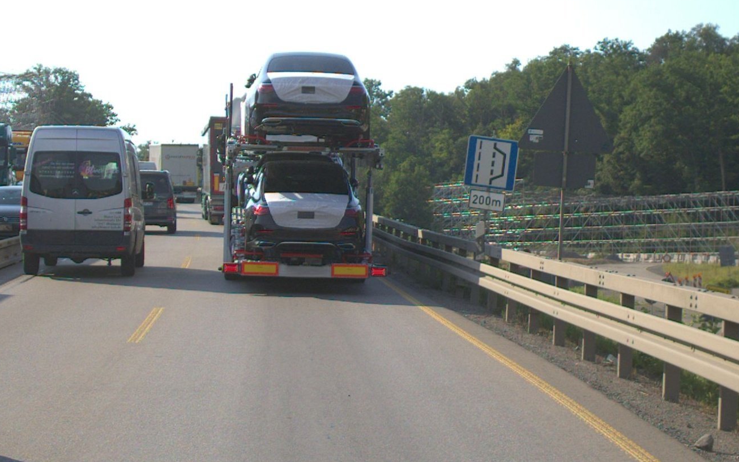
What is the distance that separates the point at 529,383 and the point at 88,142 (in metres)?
17.6

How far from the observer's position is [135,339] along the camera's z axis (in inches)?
791

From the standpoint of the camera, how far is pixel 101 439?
12177mm

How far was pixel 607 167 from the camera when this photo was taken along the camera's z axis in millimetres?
23584

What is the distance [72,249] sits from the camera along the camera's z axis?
107 feet

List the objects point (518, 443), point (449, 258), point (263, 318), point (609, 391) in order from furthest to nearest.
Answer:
1. point (449, 258)
2. point (263, 318)
3. point (609, 391)
4. point (518, 443)

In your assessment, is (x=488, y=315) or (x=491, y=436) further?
(x=488, y=315)

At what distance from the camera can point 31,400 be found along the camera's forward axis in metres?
14.5

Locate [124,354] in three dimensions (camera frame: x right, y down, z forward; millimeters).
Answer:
(-2341, 1171, 18542)

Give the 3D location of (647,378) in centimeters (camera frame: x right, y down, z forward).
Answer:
(252, 133, 1761)

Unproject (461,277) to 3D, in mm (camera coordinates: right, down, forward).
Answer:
(1592, 801, 33660)

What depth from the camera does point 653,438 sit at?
12.8 m

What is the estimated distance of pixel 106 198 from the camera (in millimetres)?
32684

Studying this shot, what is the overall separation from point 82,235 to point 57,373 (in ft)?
51.9

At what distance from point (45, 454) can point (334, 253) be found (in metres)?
19.6

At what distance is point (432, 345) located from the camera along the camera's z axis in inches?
801

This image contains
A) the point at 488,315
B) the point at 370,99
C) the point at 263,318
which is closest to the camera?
the point at 263,318

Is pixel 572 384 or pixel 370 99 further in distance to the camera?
pixel 370 99

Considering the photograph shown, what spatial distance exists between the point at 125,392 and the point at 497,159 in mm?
17082

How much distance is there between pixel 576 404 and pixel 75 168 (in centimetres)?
1912

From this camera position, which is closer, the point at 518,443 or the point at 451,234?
the point at 518,443

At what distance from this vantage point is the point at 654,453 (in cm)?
1204

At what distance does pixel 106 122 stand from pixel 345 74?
5517 millimetres
